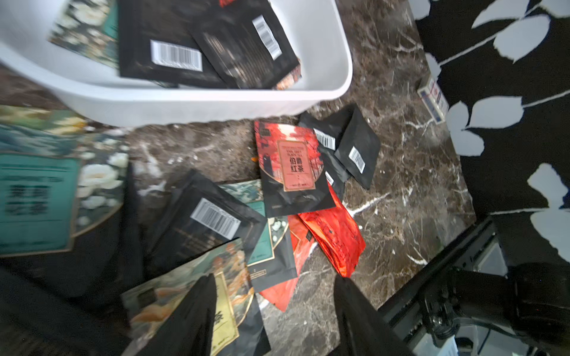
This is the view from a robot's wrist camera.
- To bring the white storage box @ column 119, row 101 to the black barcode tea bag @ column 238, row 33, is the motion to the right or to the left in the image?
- Right
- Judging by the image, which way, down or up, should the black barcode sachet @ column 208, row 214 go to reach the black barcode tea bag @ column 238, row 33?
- Up
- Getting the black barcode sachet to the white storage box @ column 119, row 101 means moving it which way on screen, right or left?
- Left
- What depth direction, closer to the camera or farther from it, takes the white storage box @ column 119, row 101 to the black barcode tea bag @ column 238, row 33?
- Farther
